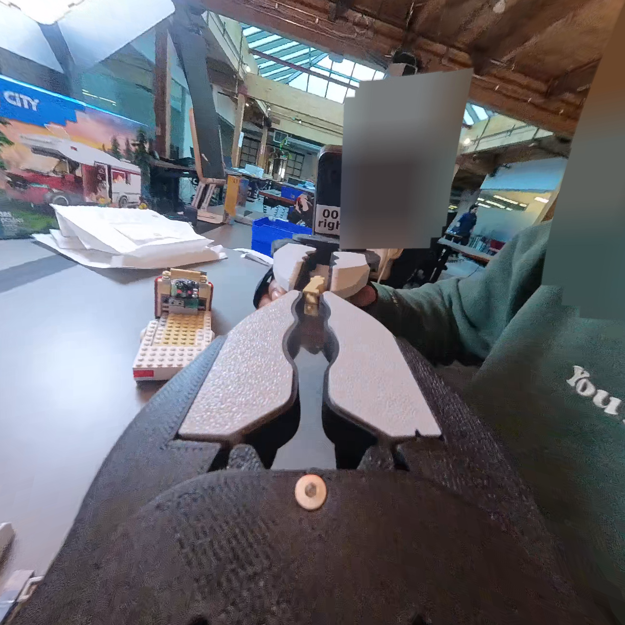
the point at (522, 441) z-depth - 21 centimeters
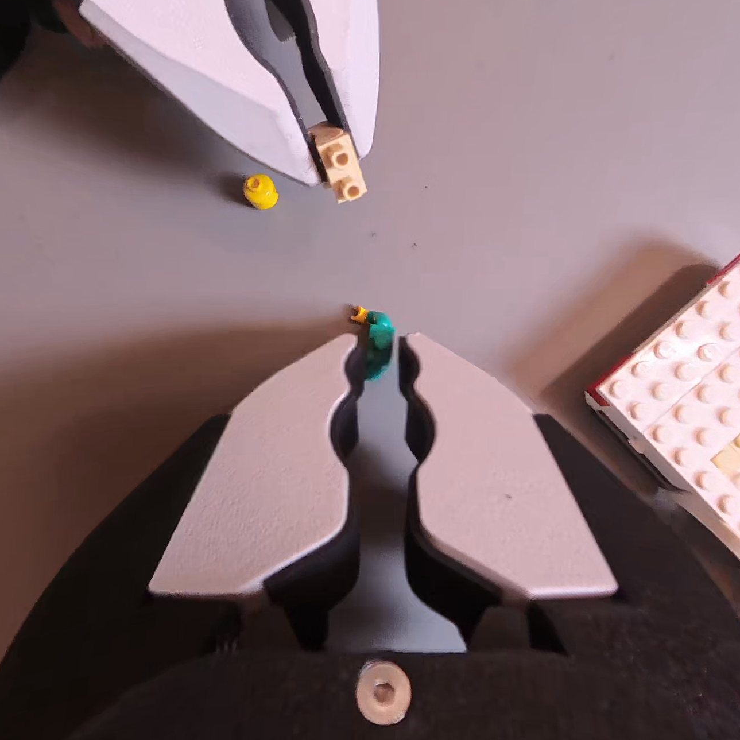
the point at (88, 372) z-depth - 17 centimeters
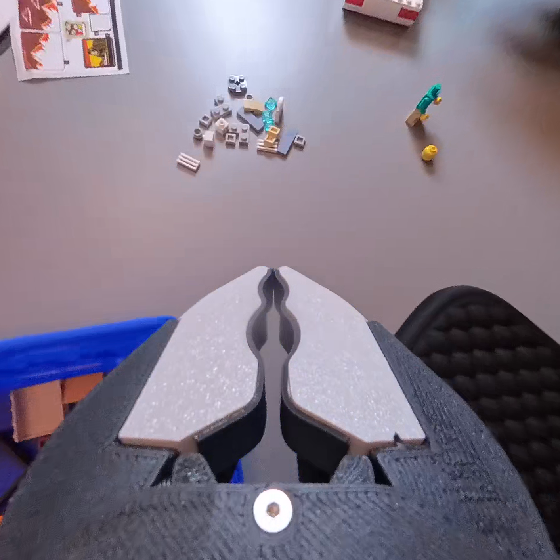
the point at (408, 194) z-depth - 27 centimeters
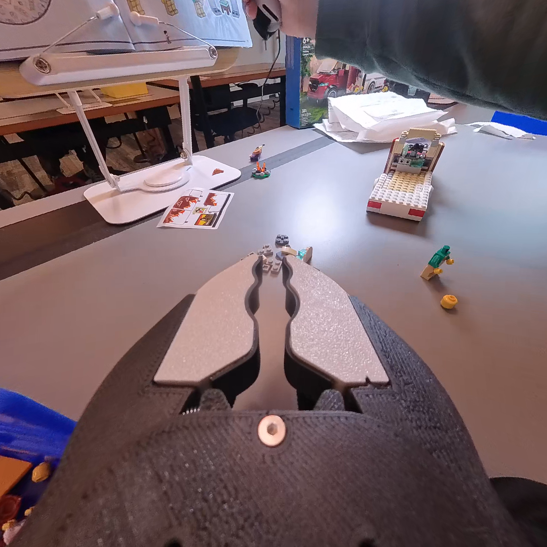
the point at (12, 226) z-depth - 32 centimeters
